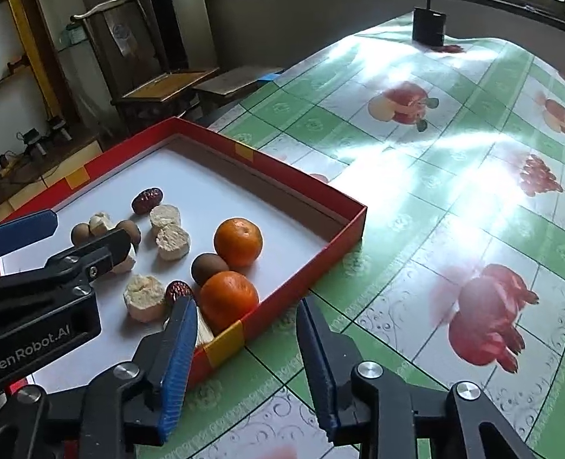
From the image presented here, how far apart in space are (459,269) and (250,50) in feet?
6.247

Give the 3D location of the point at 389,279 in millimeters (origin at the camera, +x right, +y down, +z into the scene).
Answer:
(75, 35, 224)

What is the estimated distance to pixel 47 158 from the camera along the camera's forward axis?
1.406 meters

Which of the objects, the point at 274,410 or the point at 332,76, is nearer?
the point at 274,410

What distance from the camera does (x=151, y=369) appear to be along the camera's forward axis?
7.7 cm

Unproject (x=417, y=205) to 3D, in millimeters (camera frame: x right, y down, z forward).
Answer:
(119, -20, 275)

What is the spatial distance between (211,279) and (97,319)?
0.304ft

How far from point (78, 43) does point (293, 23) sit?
4.033 feet

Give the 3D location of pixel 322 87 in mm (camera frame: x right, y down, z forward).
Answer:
(55, -183, 405)

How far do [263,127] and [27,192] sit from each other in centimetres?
150.9

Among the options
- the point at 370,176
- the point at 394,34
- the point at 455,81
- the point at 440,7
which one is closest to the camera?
the point at 370,176

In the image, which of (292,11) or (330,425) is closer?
(330,425)

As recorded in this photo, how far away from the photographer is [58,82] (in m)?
1.454

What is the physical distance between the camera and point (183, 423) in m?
0.162

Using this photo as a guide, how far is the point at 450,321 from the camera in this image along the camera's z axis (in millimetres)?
193

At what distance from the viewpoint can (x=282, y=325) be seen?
0.206 m

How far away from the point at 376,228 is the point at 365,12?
139.7 cm

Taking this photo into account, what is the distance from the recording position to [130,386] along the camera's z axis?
0.068 meters

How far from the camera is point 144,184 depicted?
0.318 metres

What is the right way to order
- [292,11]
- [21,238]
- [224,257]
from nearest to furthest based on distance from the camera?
[21,238]
[224,257]
[292,11]

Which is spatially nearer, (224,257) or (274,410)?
(274,410)

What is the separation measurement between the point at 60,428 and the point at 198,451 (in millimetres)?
121

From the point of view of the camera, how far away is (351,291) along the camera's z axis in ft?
0.725
